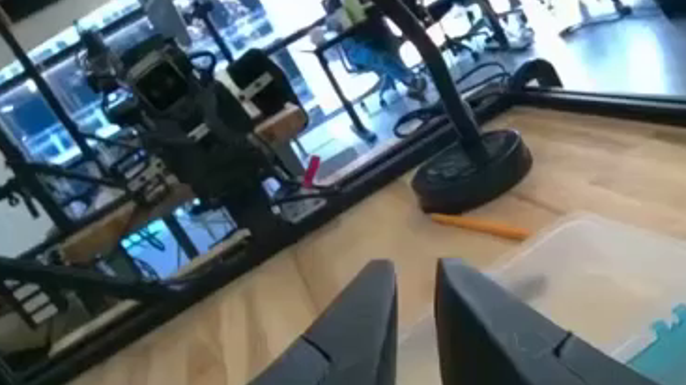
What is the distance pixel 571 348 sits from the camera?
71 millimetres

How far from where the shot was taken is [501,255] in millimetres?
483

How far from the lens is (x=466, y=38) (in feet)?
14.247

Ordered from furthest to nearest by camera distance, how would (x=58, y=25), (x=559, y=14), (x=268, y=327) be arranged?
1. (x=559, y=14)
2. (x=58, y=25)
3. (x=268, y=327)

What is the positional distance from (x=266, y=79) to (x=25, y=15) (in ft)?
11.794

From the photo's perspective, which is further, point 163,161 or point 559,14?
point 559,14

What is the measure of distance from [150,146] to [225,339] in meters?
0.201

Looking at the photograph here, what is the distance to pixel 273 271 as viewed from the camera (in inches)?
27.96

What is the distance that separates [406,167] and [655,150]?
1.114 feet

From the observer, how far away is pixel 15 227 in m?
2.248

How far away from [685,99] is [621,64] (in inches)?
127.20

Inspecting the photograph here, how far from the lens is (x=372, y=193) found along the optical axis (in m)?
0.780

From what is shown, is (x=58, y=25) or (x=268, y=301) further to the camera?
(x=58, y=25)

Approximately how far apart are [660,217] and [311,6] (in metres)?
3.818

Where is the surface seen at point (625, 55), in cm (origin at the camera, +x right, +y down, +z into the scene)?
(168.0, -81.8, 353.9)

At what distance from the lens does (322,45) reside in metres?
4.009

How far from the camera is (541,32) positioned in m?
4.412

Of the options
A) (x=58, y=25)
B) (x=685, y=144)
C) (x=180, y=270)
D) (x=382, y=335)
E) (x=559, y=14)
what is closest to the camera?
(x=382, y=335)

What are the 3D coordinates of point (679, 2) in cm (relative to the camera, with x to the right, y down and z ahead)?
(200.0, -112.8, 351.0)

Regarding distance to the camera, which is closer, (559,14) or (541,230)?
(541,230)

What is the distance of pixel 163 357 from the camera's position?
64.9 cm

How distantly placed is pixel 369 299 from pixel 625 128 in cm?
56.3

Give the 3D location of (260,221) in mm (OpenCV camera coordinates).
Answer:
(-99, 35, 747)
